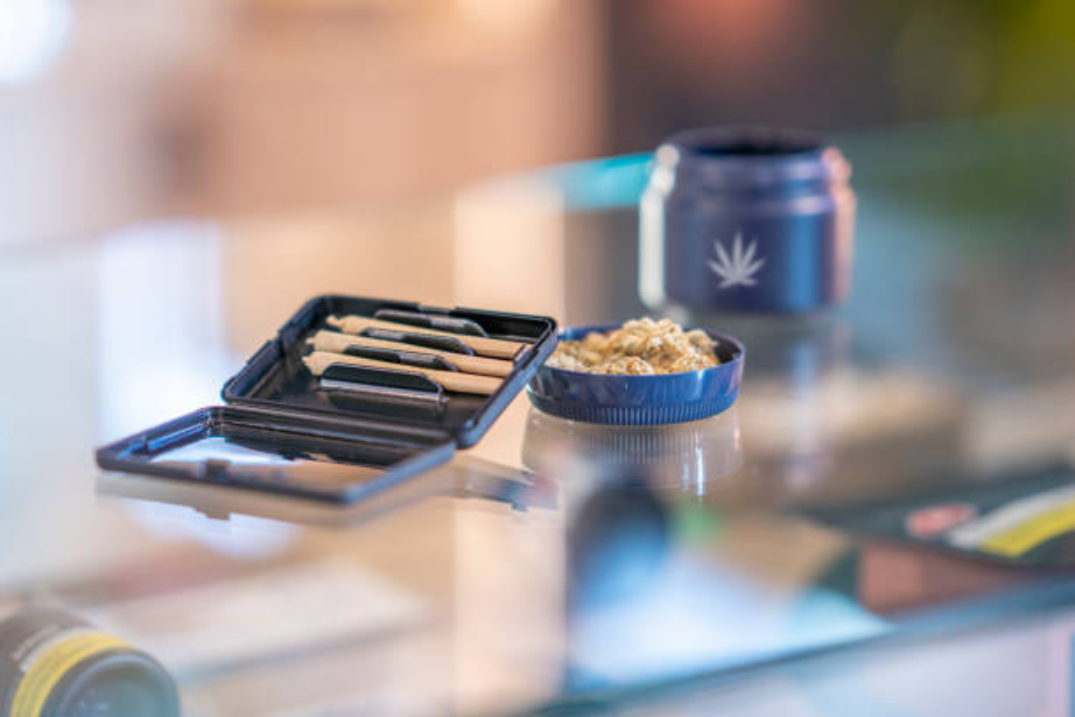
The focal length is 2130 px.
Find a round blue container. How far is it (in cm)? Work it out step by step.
Location: (640, 389)
Edge pixels: (529, 394), (738, 383)
Apparent span = √((738 − 529)² + (394 − 383)²) = 209 px
Real span ≈ 5.5 cm
Depth = focal length × real span ÷ apparent span = 2130 × 5.5 ÷ 209 = 56.1 cm
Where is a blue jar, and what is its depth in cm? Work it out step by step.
Location: (747, 224)
Edge pixels: (640, 231), (854, 215)
Apparent span = √((854 − 640)² + (231 − 215)²) = 215 px
Real span ≈ 6.7 cm
Depth = focal length × real span ÷ apparent span = 2130 × 6.7 ÷ 215 = 66.4 cm
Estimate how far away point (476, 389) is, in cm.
53.5
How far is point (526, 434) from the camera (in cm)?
55.8
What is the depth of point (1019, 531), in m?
0.543
